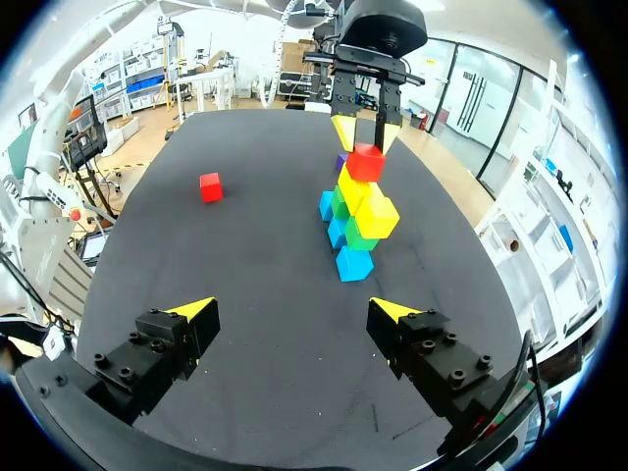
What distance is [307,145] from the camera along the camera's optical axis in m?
0.439

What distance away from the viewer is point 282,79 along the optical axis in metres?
2.865

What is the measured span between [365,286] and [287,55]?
12.523ft

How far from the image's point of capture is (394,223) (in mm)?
183

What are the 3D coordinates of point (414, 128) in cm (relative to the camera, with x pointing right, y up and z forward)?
(232.3, 205.9, 341.2)

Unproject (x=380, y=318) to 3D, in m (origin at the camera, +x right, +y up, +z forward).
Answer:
(0.037, -0.042, 0.086)

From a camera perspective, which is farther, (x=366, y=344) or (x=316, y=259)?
(x=316, y=259)

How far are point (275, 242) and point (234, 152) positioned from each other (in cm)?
24.3

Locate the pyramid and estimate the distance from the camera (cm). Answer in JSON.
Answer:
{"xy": [354, 227], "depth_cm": 20.9}

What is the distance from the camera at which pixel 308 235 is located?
0.268m

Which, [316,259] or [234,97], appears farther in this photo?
[234,97]

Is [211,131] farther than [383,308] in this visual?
Yes

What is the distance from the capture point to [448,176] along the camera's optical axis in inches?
87.30

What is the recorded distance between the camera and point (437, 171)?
2.216 m

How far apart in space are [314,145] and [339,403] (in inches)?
18.27

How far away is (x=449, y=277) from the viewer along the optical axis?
0.247m

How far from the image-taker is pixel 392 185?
0.378m

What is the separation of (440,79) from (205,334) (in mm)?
5057

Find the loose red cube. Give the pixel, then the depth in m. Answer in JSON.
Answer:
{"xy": [211, 185], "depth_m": 0.270}
